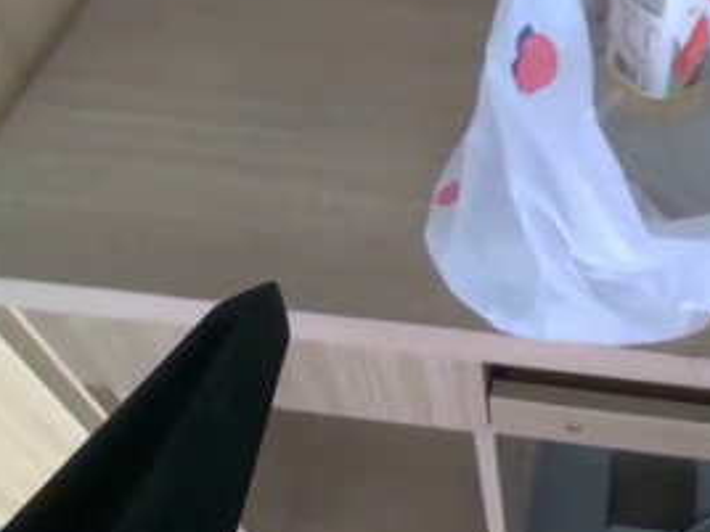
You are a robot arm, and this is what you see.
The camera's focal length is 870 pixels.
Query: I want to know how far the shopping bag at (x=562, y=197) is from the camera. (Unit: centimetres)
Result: 37.9 centimetres
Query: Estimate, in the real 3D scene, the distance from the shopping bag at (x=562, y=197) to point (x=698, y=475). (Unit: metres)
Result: 0.886 metres
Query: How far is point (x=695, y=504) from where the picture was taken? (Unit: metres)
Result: 1.092 metres
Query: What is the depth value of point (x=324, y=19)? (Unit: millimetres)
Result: 656 millimetres
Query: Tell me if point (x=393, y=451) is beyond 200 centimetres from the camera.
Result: no
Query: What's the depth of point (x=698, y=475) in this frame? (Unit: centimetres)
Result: 112.0 centimetres
